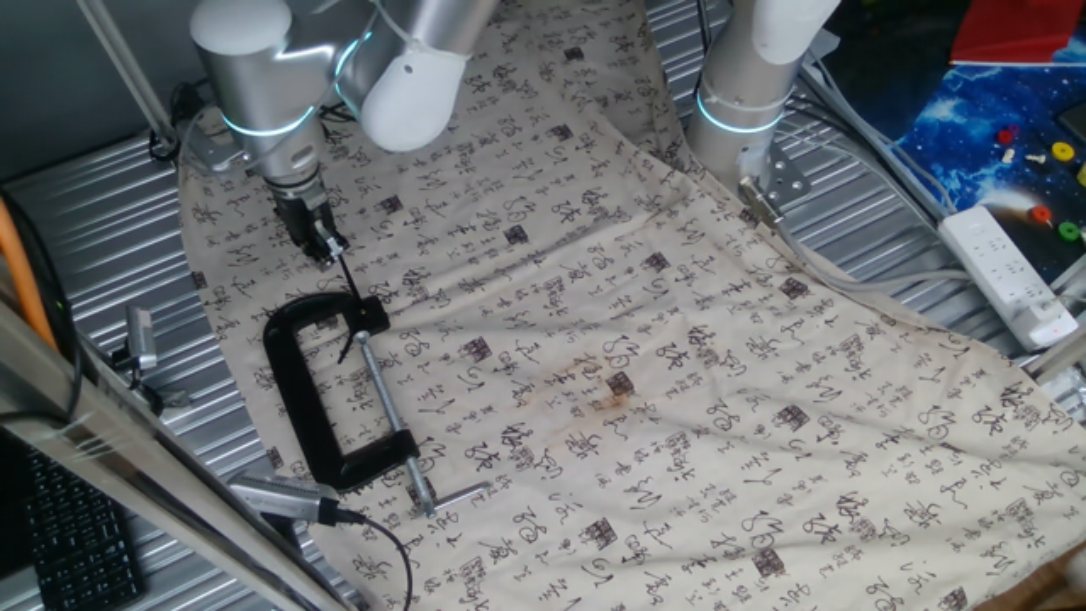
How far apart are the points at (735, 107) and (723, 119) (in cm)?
3.1
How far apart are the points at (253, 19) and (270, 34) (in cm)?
2.3
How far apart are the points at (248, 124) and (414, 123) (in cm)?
18.9
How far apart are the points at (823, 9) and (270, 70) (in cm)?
63.3
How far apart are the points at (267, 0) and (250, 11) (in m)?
0.020
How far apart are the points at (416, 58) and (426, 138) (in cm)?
9.7
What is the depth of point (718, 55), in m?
1.028
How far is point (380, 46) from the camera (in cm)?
74.8
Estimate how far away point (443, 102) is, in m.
0.785
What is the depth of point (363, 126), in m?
0.778
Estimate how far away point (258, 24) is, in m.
0.731
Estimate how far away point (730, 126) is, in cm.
109.4
